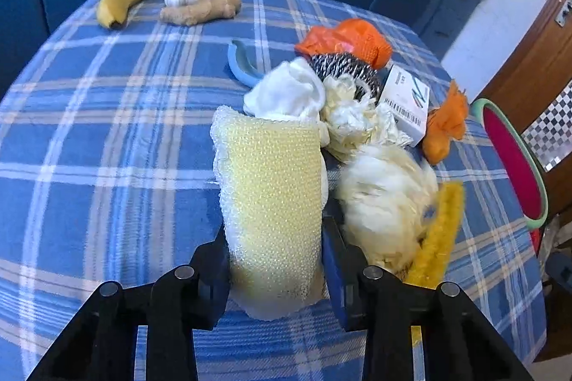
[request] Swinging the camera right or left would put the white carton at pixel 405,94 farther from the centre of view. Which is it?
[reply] Left
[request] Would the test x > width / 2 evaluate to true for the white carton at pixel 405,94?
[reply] Yes
